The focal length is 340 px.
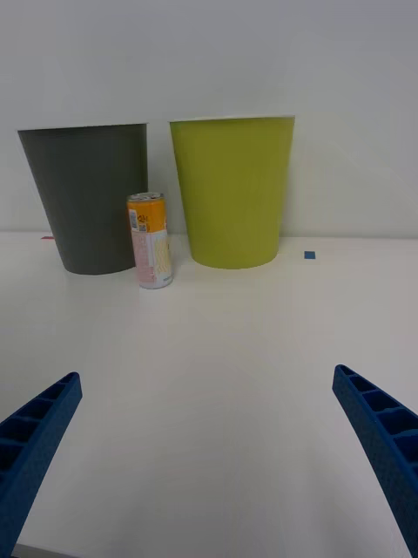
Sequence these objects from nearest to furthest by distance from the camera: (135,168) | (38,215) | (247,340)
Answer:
(247,340) < (135,168) < (38,215)

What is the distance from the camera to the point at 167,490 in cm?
23.2

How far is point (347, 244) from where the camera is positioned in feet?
2.114

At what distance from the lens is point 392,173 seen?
61.4 centimetres

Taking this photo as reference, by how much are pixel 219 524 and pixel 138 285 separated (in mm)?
364

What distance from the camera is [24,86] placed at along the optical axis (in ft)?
2.216

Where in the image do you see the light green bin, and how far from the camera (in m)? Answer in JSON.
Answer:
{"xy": [232, 191], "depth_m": 0.501}

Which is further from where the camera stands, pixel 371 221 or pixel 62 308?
pixel 371 221

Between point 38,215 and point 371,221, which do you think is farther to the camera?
point 38,215

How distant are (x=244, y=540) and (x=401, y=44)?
676 millimetres

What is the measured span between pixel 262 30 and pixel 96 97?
326 millimetres

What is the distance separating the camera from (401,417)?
0.363 feet

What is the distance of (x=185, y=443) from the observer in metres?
0.265

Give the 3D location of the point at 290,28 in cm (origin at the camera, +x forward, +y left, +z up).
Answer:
(54.5, -13.3, 40.6)

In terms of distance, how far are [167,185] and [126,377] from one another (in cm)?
46.6

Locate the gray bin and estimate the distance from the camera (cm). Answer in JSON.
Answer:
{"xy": [89, 196], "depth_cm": 50.4}

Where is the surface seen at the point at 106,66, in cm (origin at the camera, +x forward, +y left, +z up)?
(62.5, 18.7, 39.4)

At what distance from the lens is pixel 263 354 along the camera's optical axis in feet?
1.184

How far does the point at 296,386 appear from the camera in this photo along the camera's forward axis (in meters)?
0.315
